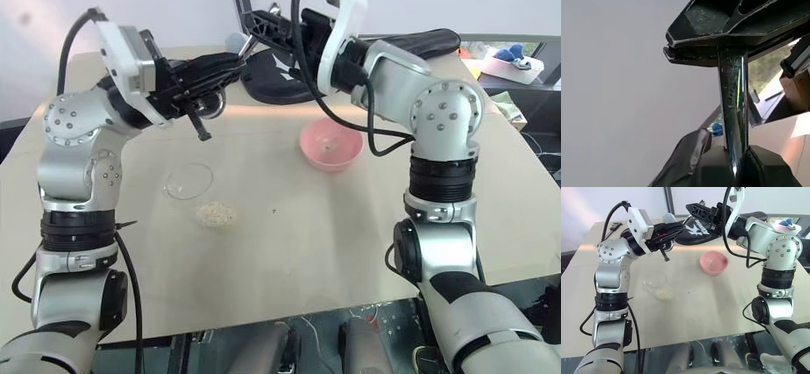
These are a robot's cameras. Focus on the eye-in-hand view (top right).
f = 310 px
- Which is closest to the camera between the silver spoon @ (732,98) and point (784,183)?
- point (784,183)
- Tell me the distance between the camera and point (679,47).
- 10.8cm
- Find the real distance, not the image one, between the silver spoon @ (732,98) and point (692,31).
- 2.5cm
- please estimate depth for point (692,31)
- 10.4cm
- What's the distance from my viewpoint to point (767,184)?
- 6.8cm
- What's the depth to point (768,164)?
- 7.6cm
- What is the depth value of point (804,57)?
- 16.8cm
